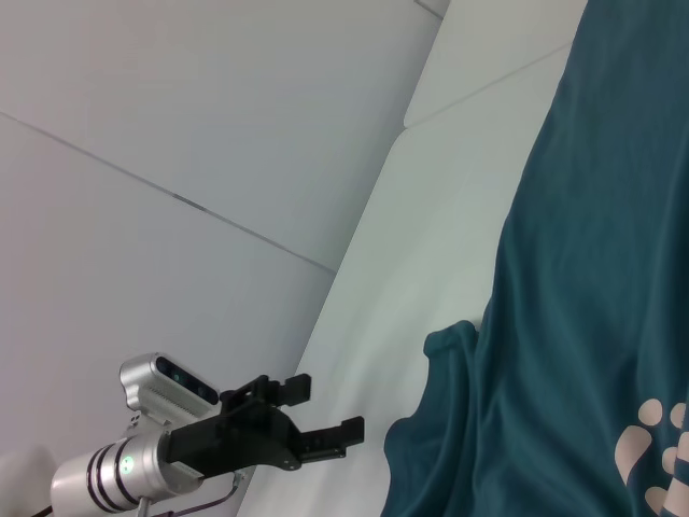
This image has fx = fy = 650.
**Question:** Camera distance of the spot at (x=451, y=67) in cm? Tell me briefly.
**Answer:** Somewhere near 80.1 centimetres.

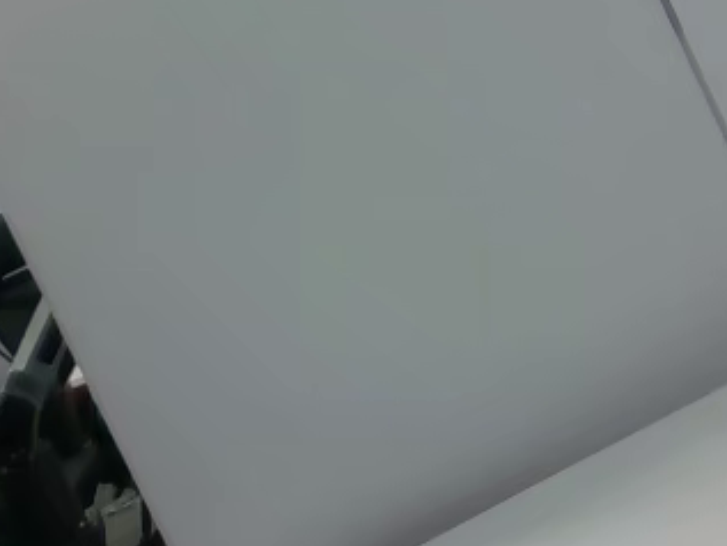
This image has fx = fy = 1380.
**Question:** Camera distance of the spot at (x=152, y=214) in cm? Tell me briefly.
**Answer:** Somewhere near 75.1 centimetres.

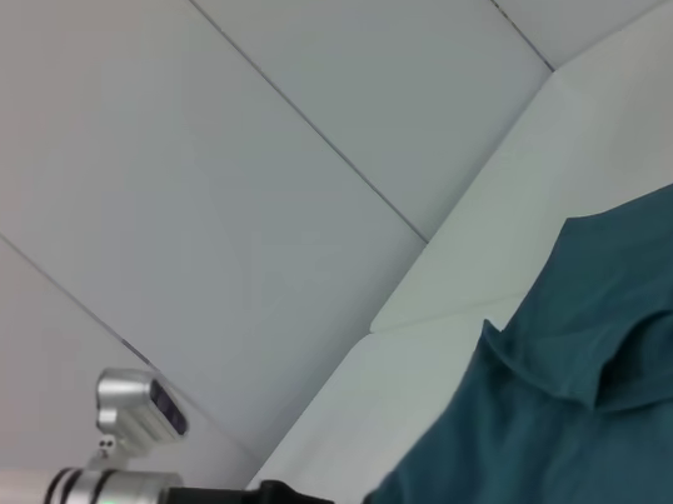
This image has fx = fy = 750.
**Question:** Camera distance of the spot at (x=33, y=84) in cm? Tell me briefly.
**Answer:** Somewhere near 93.4 centimetres.

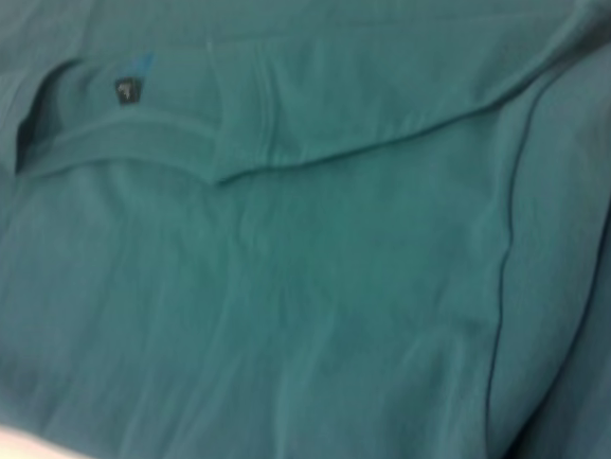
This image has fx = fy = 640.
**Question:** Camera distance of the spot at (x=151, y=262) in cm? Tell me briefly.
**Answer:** Somewhere near 31.0 centimetres.

